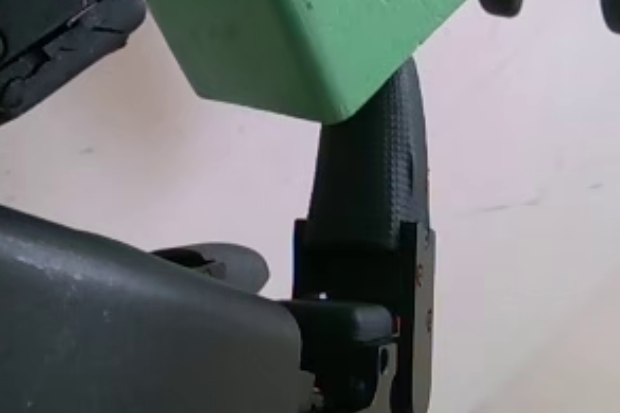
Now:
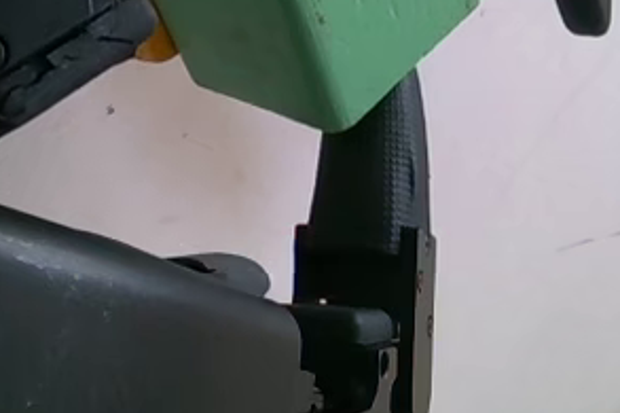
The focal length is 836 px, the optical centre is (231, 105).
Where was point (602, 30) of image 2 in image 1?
[514, 12]
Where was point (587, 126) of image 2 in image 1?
[509, 97]
